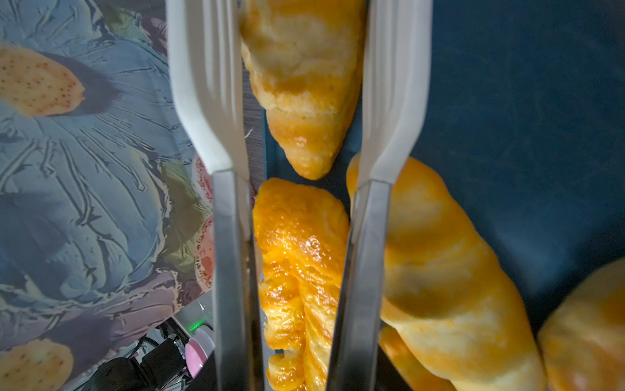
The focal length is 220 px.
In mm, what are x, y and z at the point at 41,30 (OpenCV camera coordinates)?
(-138, -85, 118)

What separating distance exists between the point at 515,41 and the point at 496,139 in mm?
34

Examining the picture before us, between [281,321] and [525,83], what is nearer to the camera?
[525,83]

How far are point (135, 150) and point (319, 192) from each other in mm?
115

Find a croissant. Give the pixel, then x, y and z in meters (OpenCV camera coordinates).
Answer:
(301, 84), at (0.001, -0.047, 0.097)

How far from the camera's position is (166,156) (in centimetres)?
14.9

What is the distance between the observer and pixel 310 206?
12.4 cm

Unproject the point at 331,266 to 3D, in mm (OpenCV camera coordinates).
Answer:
(19, 36, 124)

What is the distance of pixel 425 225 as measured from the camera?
0.093 meters

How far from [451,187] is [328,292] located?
8.4 centimetres

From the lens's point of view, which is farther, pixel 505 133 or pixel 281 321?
pixel 281 321

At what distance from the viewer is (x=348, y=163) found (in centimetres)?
13.1

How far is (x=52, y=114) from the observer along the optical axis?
0.362 ft

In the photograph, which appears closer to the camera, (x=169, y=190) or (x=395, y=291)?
(x=395, y=291)

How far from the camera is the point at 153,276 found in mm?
129

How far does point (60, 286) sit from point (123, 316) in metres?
0.031

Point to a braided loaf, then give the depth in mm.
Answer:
[297,264], 137 mm

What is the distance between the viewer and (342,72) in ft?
0.309

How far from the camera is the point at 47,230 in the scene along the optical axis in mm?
99
